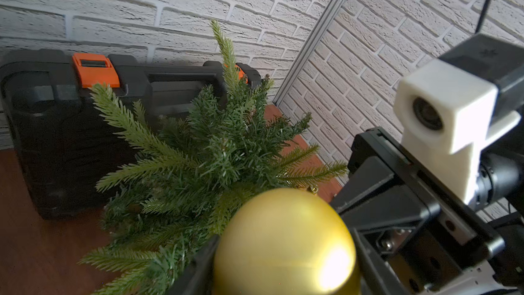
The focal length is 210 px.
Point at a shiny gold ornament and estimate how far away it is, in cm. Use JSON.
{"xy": [286, 255], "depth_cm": 7.0}
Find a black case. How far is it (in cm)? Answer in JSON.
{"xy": [70, 150], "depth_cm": 26.3}
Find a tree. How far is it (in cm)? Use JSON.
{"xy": [164, 233], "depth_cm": 26.2}
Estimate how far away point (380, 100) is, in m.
0.77
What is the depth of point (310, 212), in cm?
8.1
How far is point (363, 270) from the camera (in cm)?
7.9
